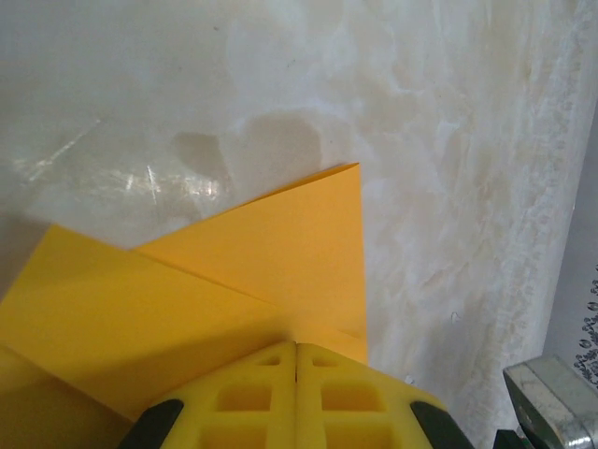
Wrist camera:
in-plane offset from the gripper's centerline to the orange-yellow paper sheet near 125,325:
1 inch to the left, 1 inch up
